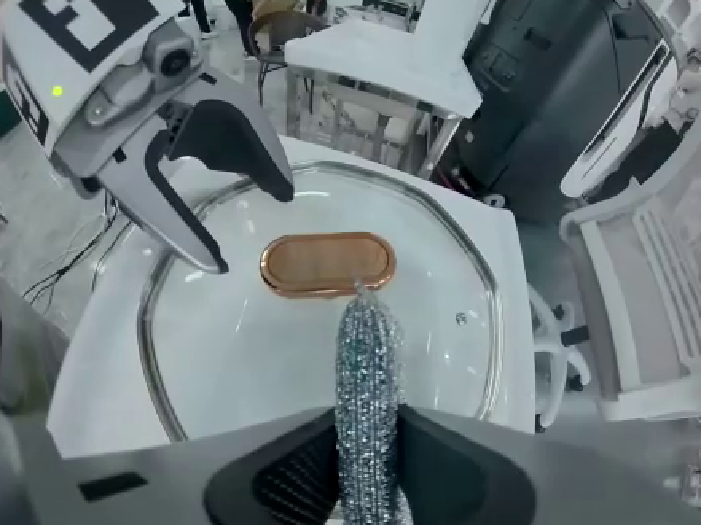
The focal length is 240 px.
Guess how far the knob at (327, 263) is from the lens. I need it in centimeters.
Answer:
12.9 cm.
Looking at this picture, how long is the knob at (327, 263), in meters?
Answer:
0.075 m.
